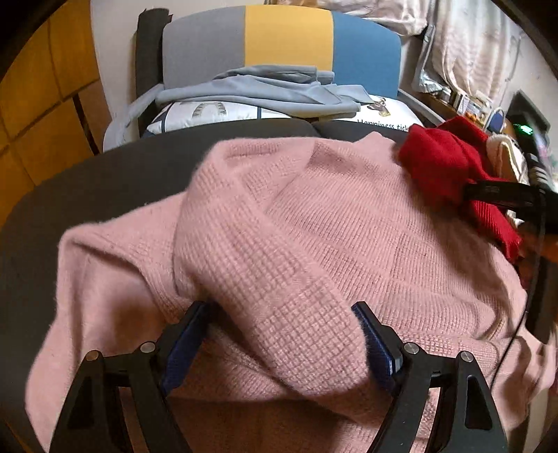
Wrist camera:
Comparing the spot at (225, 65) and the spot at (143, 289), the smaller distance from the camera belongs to the spot at (143, 289).
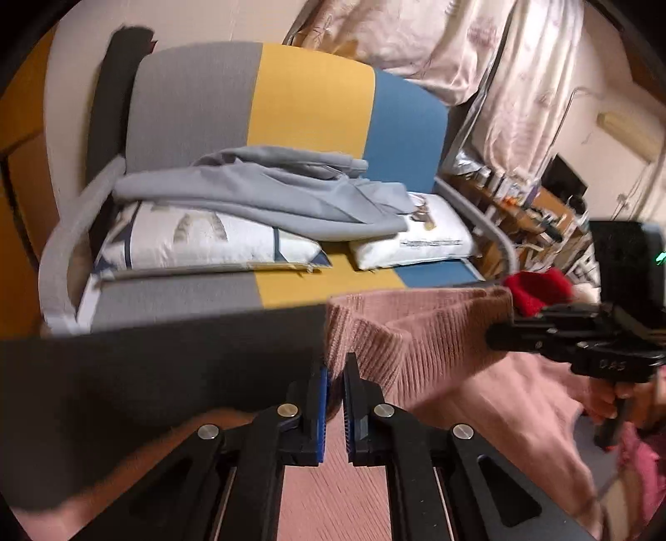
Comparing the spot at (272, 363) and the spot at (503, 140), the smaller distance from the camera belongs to the spot at (272, 363).
